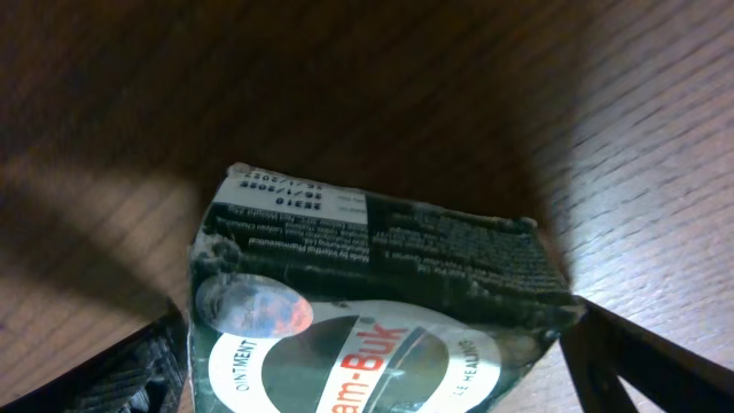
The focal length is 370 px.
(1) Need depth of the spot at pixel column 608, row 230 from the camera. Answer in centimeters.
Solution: 8 centimeters.
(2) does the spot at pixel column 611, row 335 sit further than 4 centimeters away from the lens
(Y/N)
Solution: Y.
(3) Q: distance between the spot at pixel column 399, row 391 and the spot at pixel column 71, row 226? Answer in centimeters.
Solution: 8 centimeters.
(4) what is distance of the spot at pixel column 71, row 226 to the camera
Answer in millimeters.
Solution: 77 millimeters.
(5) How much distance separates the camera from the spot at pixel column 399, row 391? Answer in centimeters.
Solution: 7 centimeters.
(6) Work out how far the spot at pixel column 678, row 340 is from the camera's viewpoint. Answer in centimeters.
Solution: 11 centimeters.
